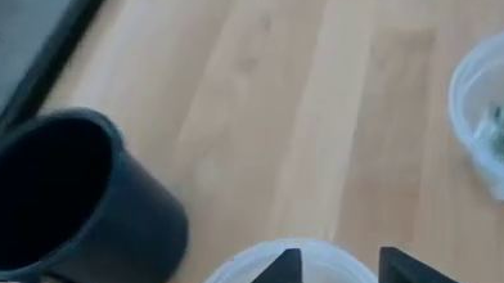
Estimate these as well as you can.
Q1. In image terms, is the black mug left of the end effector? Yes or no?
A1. yes

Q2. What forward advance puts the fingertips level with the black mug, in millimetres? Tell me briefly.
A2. 164 millimetres along the approach axis.

